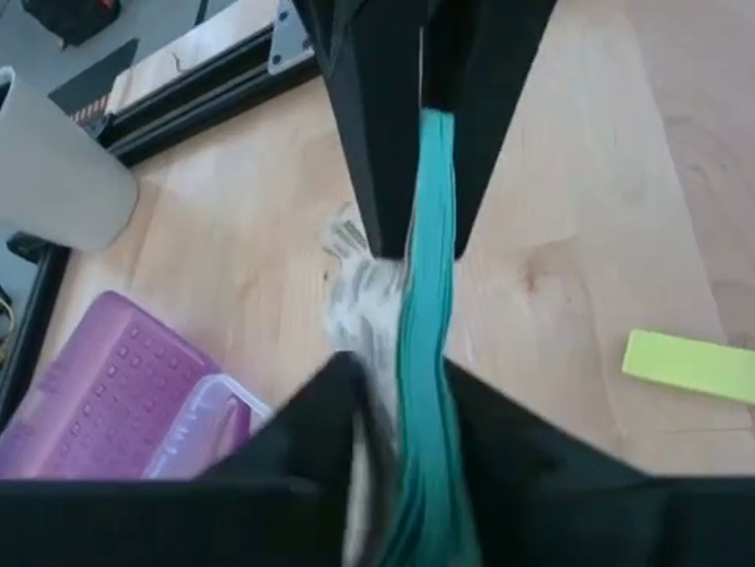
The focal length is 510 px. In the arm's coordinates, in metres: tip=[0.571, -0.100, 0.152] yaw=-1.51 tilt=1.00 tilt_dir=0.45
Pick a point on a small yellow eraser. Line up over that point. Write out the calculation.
Small yellow eraser: pixel (683, 363)
Spot straight below the gripper: (545, 485)
Gap right in the image: about 0.065 m
Gap up in the image: about 0.040 m
Image right, in the arm's axes = (cos(yaw), sin(yaw)) = (cos(-1.51), sin(-1.51)) = (0.061, -0.998)
Image up, in the arm's axes = (-sin(yaw), cos(yaw)) = (0.998, 0.061)
Move = gap right * image right + gap up * image up = 0.065 * (0.061, -0.998) + 0.040 * (0.998, 0.061) = (0.044, -0.062) m
Target = tip + move = (0.571, -0.100) + (0.044, -0.062) = (0.615, -0.162) m
Distance to move = sqrt(0.044^2 + (-0.062)^2) = 0.076 m
Already lined up (within 0.02 m)? 0.076 >= 0.02, so no
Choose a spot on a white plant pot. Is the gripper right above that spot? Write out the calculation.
White plant pot: pixel (36, 180)
Spot straight below the gripper: (545, 485)
Gap right in the image: about -0.341 m
Gap up in the image: about 0.258 m
Image right, in the arm's axes = (cos(yaw), sin(yaw)) = (cos(-1.51), sin(-1.51)) = (0.061, -0.998)
Image up, in the arm's axes = (-sin(yaw), cos(yaw)) = (0.998, 0.061)
Move = gap right * image right + gap up * image up = -0.341 * (0.061, -0.998) + 0.258 * (0.998, 0.061) = (0.237, 0.356) m
Target = tip + move = (0.571, -0.100) + (0.237, 0.356) = (0.808, 0.256) m
Distance to move = sqrt(0.237^2 + 0.356^2) = 0.428 m
Lined up (within 0.02 m)? 0.428 >= 0.02, so no
